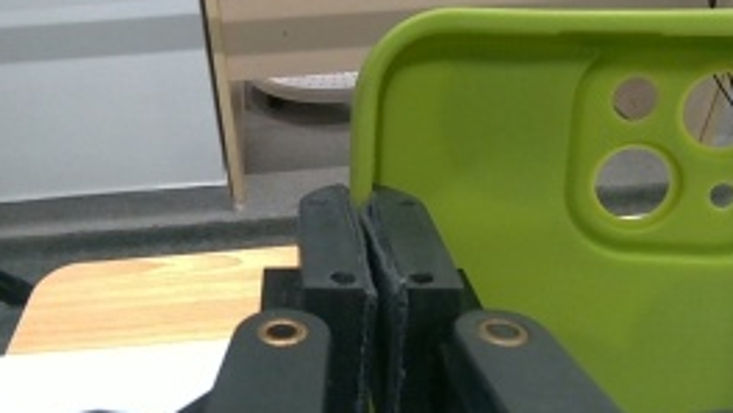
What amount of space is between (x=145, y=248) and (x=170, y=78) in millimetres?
395

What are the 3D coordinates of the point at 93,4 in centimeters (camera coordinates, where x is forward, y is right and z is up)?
(114.0, -54.5, 40.5)

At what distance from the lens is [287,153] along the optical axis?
1.704m

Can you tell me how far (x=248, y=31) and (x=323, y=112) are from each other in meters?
0.659

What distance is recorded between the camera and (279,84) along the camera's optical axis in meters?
1.833

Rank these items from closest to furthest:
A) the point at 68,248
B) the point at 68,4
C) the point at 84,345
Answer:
the point at 84,345 < the point at 68,4 < the point at 68,248

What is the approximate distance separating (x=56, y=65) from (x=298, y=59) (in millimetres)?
516

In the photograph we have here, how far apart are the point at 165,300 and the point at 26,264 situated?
1.151 meters

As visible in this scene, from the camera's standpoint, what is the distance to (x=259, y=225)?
1428mm

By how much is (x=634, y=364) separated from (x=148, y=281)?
302 mm

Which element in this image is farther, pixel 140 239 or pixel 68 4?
pixel 140 239

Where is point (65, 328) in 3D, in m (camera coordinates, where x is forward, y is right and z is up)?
(0.332, -0.175, -0.071)

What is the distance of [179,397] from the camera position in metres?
0.273

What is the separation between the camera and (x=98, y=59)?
1.204 meters

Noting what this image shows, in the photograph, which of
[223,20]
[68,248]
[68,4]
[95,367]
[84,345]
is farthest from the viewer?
[68,248]

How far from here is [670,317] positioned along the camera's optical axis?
129mm

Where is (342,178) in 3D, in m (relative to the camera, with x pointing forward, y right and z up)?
(1.597, -0.067, 0.074)

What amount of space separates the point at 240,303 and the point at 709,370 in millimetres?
261

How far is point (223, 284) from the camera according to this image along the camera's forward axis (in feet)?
1.197

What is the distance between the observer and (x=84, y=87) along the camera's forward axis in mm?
1232

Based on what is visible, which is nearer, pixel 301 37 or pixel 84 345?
pixel 84 345

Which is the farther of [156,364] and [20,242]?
[20,242]

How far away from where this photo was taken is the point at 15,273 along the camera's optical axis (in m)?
1.269
